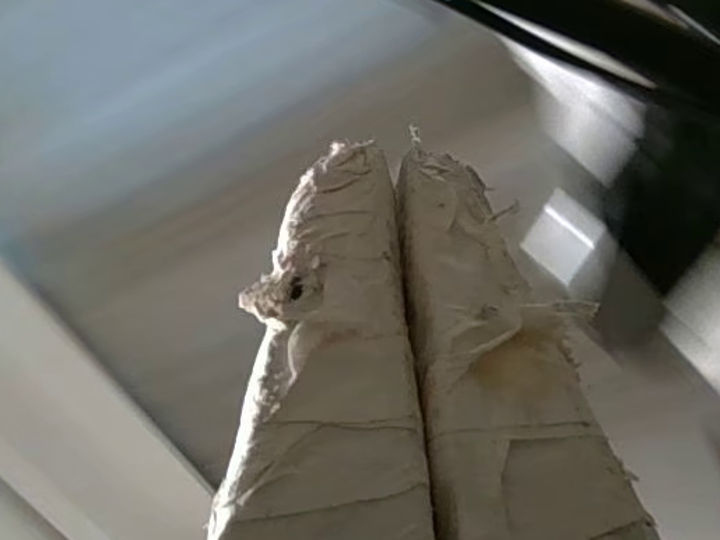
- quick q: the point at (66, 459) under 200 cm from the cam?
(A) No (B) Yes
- (A)
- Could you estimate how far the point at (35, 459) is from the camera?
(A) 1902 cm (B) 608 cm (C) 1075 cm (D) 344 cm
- (D)
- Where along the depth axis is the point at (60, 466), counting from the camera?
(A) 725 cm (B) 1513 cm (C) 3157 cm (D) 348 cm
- (D)
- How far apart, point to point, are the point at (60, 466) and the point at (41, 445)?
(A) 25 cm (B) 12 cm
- (B)
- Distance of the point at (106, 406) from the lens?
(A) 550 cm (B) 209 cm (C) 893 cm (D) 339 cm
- (D)
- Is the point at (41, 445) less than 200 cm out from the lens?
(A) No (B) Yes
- (A)
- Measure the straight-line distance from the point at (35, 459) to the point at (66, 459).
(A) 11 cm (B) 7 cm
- (A)
